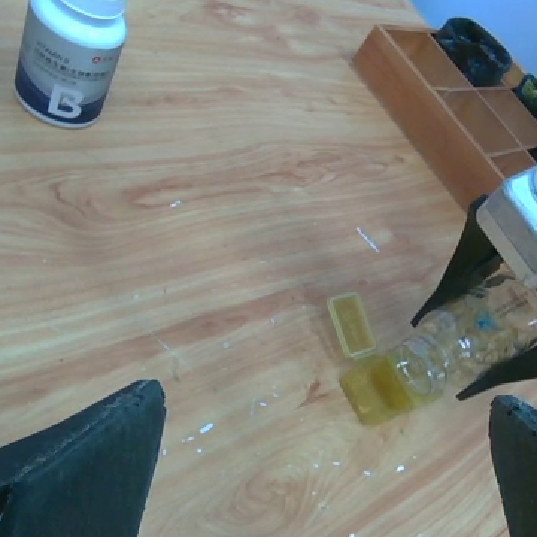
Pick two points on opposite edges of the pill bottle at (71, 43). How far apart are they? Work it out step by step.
Physical span ≈ 5.0 cm
Edges: (24, 35), (119, 52)
Span in the image = √((119 − 24)² + (52 − 35)²) = 97 px
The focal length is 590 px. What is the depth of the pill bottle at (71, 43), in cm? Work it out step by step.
Distance from the camera = focal length × physical span ÷ span in the image = 590 × 5.0 ÷ 97 = 30.4 cm
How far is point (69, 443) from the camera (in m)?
0.10
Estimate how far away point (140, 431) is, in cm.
13.4
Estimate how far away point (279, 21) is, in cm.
56.8
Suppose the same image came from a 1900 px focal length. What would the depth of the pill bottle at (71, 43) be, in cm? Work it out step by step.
Distance from the camera = focal length × physical span ÷ span in the image = 1900 × 5.0 ÷ 97 = 97.9 cm
